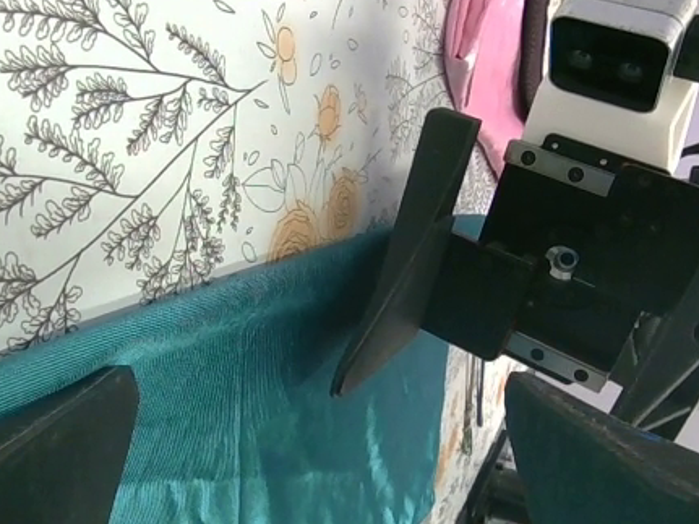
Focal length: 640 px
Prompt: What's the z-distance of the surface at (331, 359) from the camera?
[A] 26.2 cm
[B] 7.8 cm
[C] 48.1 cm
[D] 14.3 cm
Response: A

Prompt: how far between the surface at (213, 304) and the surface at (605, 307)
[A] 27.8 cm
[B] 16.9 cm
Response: B

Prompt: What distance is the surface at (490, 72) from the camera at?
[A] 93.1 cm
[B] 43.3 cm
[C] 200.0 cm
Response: B

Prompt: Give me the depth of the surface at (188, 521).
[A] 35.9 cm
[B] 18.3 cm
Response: B

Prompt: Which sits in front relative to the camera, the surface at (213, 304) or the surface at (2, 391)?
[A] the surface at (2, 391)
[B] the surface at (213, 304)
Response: A

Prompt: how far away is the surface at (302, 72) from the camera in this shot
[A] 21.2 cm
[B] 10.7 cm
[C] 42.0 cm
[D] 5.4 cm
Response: A

